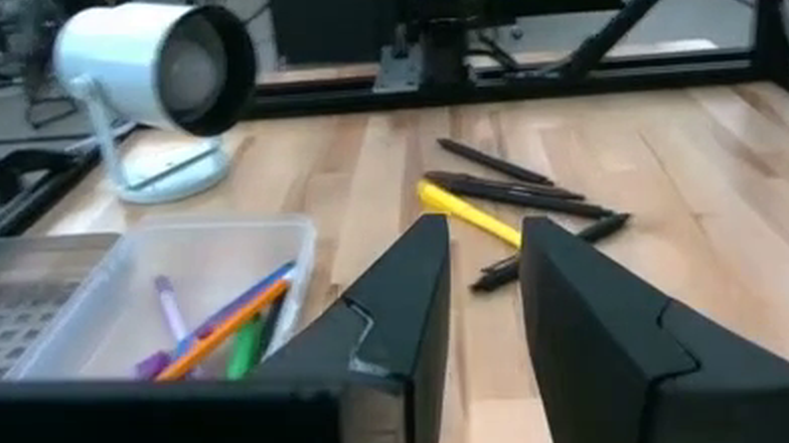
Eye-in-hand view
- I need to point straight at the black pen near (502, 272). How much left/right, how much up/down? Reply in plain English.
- The move is 4.0 centimetres right and 17.8 centimetres down.
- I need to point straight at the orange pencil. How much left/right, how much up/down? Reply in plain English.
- The move is 10.9 centimetres left and 17.6 centimetres down.
